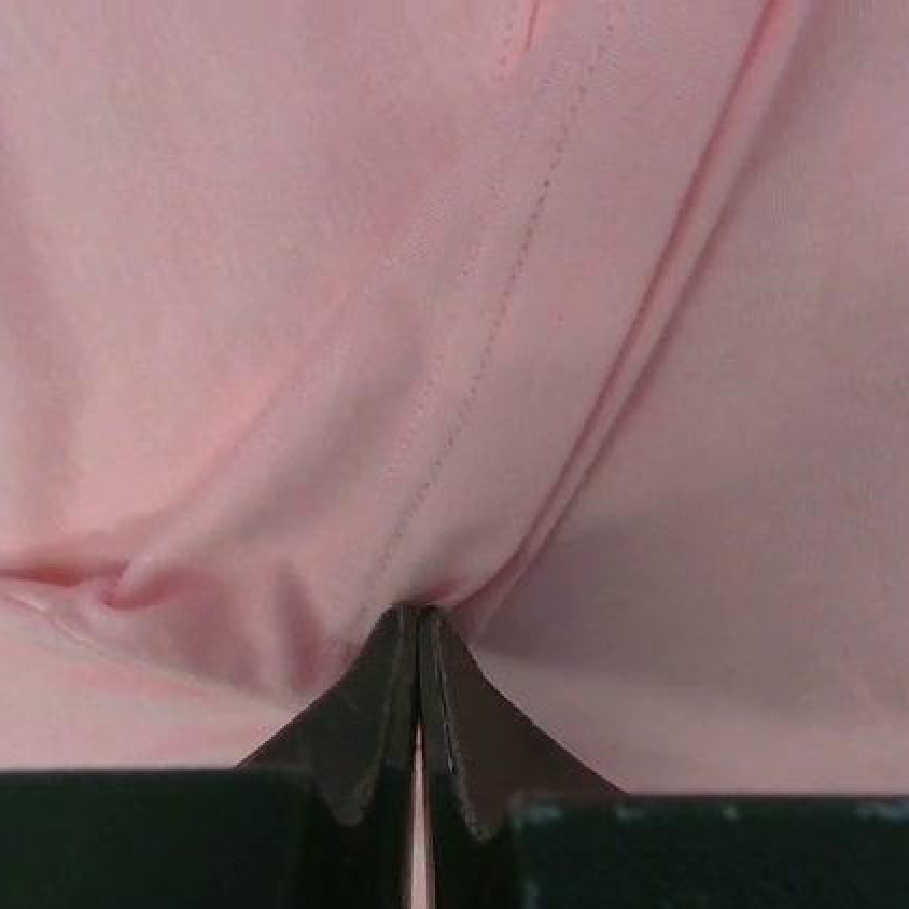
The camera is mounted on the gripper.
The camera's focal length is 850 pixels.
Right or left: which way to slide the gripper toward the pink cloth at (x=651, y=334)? right
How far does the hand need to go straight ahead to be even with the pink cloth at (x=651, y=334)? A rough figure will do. 17 mm
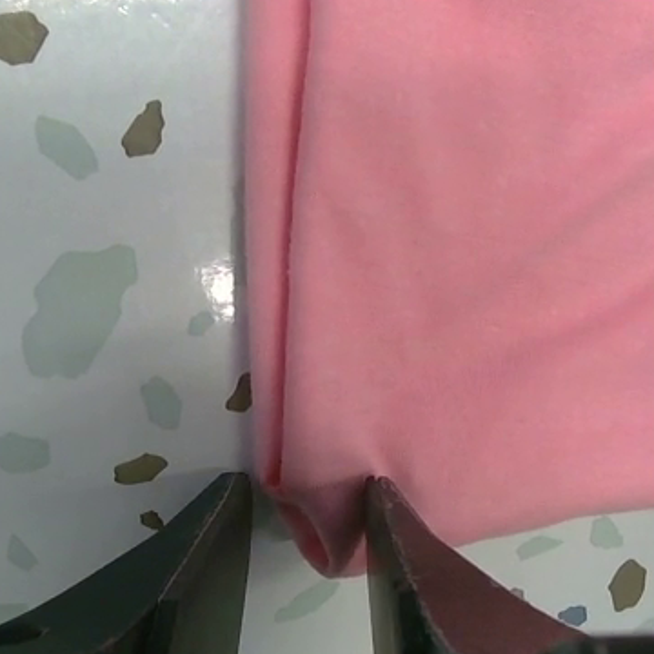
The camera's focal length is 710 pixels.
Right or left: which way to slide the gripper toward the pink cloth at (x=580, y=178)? right
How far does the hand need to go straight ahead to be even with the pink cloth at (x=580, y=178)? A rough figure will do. 52 mm
